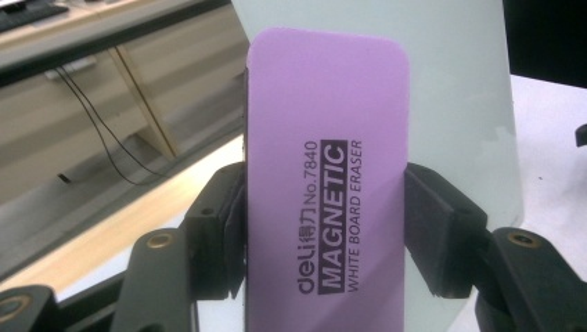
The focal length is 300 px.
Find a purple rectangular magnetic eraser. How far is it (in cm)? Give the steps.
Location: (327, 114)
Opposite edges: (248, 180), (402, 180)
Span in the image = 402 - 248 = 154 px
Real span ≈ 4.3 cm
Distance = focal length * real span / span in the image = 300 * 4.3 / 154 = 8.4 cm
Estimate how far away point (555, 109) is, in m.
0.44
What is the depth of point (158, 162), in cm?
165.0
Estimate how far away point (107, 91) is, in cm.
124.5
